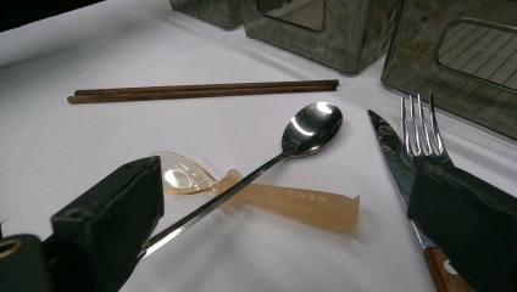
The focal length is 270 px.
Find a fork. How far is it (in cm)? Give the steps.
Location: (422, 141)
Opposite edges: (402, 136), (436, 126)
Span in the image = sqrt((436 - 402)**2 + (136 - 126)**2) = 35 px
Physical span ~ 2.4 cm
Distance = focal length * physical span / span in the image = 270 * 2.4 / 35 = 18.5 cm
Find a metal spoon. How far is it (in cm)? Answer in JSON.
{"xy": [315, 124], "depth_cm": 18.3}
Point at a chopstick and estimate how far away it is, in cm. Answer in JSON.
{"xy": [205, 90], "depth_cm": 23.6}
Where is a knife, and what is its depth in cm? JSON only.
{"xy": [437, 265], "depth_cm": 11.5}
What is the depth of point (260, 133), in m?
0.195
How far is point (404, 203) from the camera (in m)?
0.142
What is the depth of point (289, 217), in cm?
14.6
